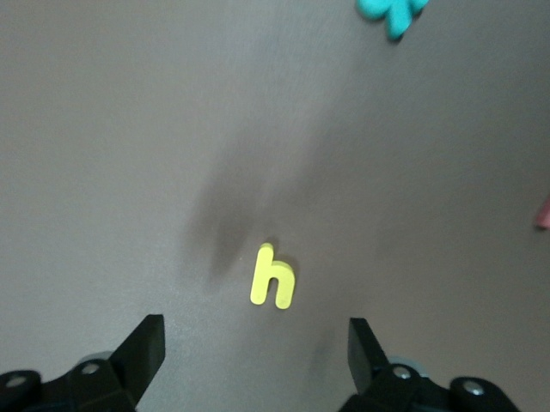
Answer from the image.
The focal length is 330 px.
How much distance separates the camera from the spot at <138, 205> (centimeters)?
Maybe 18.9 cm.
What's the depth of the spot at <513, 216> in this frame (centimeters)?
18.8 cm from the camera.
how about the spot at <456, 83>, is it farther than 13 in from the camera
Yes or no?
no
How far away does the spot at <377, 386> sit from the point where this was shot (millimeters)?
Roughly 98 mm.
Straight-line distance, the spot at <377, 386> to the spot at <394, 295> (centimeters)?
Best guess: 10.4 cm.
